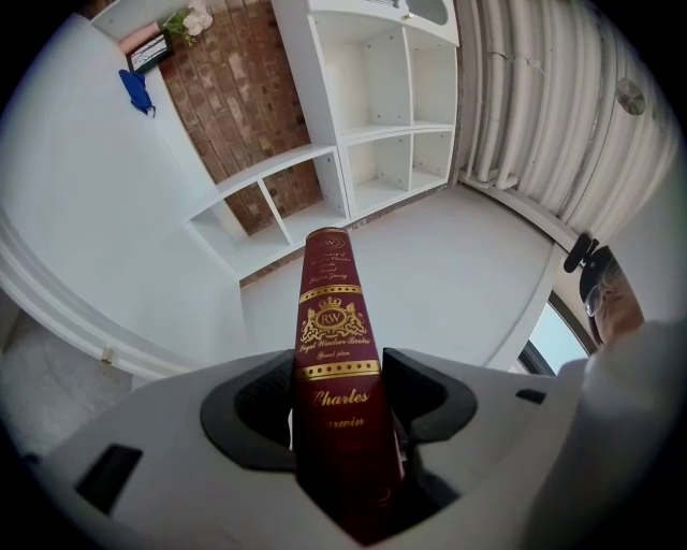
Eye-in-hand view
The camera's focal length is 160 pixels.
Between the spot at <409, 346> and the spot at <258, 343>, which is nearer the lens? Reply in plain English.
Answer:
Of the spot at <258, 343> and the spot at <409, 346>, the shallower in depth is the spot at <409, 346>.
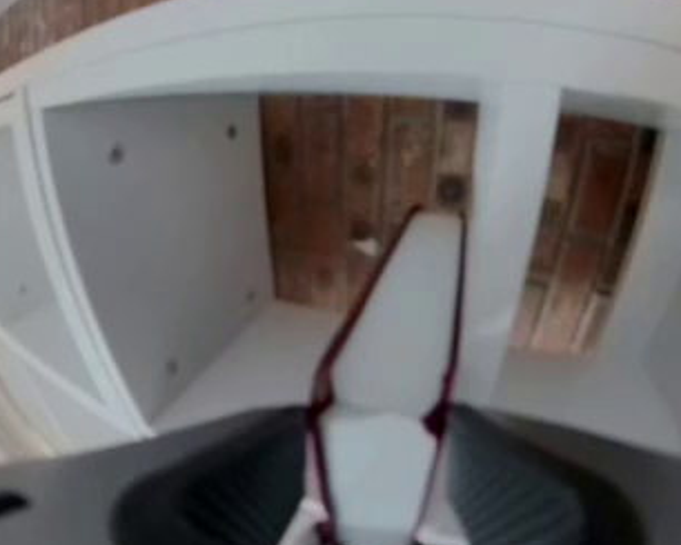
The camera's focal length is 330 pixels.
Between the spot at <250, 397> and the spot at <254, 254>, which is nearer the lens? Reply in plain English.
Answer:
Of the spot at <254, 254> and the spot at <250, 397>, the shallower in depth is the spot at <250, 397>.
